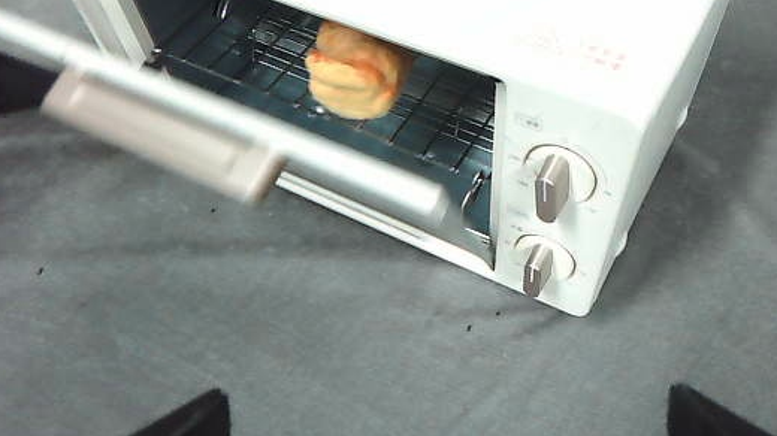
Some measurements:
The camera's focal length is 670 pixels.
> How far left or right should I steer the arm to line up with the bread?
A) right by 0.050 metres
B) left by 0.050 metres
B
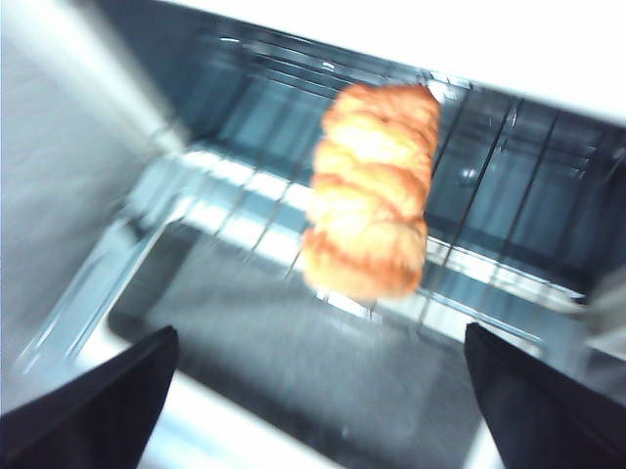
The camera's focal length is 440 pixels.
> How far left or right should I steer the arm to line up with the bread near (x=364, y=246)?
Right by 0.017 metres.
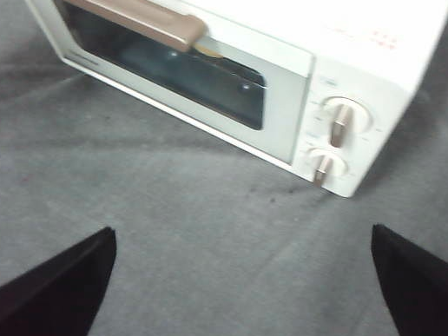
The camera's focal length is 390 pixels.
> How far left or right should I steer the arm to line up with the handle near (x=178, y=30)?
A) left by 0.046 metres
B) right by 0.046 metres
A
